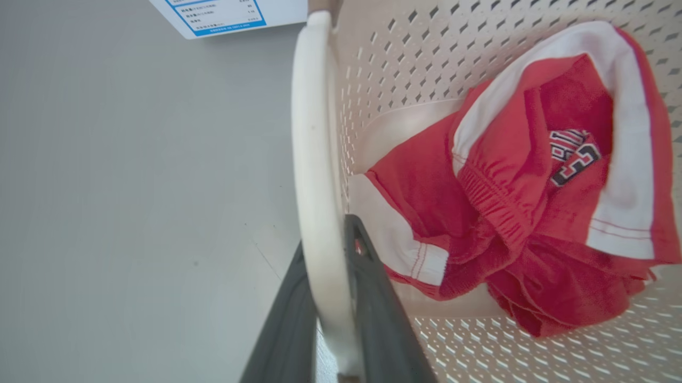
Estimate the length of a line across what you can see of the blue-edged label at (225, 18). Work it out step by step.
True size ~ 6.9 cm
Edges: (180, 18), (263, 18)
Apparent size = 263 - 180 = 83 px
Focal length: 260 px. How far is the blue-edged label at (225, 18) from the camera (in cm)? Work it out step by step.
Depth = focal length * true size / apparent size = 260 * 6.9 / 83 = 21.6 cm
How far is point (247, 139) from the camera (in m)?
0.250
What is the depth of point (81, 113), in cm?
26.5
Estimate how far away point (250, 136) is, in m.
0.250
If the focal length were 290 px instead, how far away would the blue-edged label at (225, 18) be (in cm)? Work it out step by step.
Depth = focal length * true size / apparent size = 290 * 6.9 / 83 = 24.1 cm
